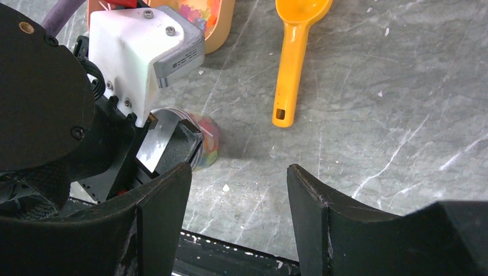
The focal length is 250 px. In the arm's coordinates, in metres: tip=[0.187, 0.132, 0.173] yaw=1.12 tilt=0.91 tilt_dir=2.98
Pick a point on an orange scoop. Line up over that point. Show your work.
Orange scoop: pixel (300, 12)
Going straight down, the gripper lands at: (291, 150)
Error right in the image ≈ 0.018 m
Error up in the image ≈ 0.145 m
Image right, in the arm's axes = (cos(yaw), sin(yaw)) = (cos(1.12), sin(1.12)) = (0.436, 0.900)
Image up, in the arm's axes = (-sin(yaw), cos(yaw)) = (-0.900, 0.436)
Move = error right × image right + error up × image up = 0.018 × (0.436, 0.900) + 0.145 × (-0.900, 0.436) = (-0.123, 0.079) m
Goal = tip + move = (0.187, 0.132) + (-0.123, 0.079) = (0.064, 0.211) m
Distance to move = √((-0.123)² + 0.079²) = 0.146 m
Lined up to begin with (within 0.02 m)? 0.146 ≥ 0.02, so no
